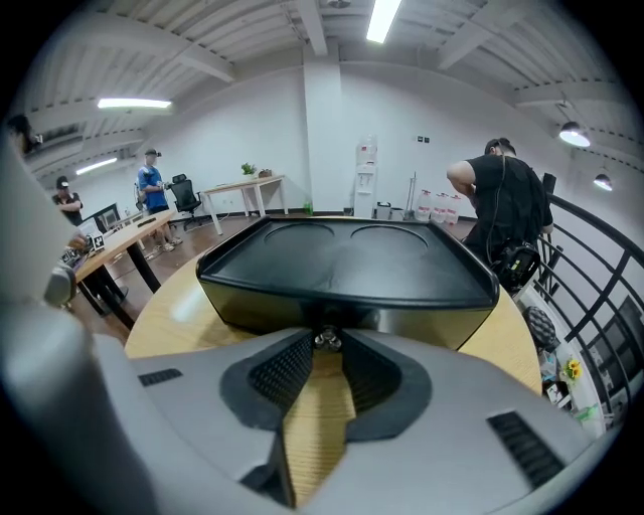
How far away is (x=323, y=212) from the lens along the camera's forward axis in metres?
2.556

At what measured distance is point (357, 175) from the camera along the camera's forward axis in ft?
6.861

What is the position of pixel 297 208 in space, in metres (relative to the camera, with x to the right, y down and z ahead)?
(-0.473, -0.899, 2.798)

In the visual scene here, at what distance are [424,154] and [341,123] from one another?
139.3 cm

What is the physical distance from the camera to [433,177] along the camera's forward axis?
2.044 metres

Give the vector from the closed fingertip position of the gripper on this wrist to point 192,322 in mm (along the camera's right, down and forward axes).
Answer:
(-151, 28, 37)

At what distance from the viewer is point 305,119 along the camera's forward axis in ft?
6.378

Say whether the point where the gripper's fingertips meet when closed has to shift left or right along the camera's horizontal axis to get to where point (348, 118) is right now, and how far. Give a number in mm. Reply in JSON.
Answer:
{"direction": "right", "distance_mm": 411}

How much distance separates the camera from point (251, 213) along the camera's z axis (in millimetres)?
2912

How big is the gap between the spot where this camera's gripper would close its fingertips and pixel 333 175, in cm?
248.8

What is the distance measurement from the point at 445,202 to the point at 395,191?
2.908 feet

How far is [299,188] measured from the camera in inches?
102.20

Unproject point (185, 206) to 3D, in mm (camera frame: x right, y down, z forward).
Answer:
(-2914, -1052, 2512)

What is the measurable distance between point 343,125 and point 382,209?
1.410 metres

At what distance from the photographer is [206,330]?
0.137 metres

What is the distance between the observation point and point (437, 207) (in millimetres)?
2158

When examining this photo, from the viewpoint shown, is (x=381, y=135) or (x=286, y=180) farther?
(x=286, y=180)

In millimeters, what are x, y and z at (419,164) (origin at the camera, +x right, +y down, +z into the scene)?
(1573, -1486, 2001)

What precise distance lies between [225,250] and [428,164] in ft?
9.776

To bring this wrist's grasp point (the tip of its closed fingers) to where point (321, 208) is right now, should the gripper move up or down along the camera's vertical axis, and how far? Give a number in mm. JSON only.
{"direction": "up", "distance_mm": 859}

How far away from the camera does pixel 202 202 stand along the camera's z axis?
2824 millimetres

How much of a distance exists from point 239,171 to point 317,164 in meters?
1.569

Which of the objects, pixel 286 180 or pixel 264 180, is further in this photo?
pixel 286 180

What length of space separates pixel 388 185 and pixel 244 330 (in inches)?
107.94
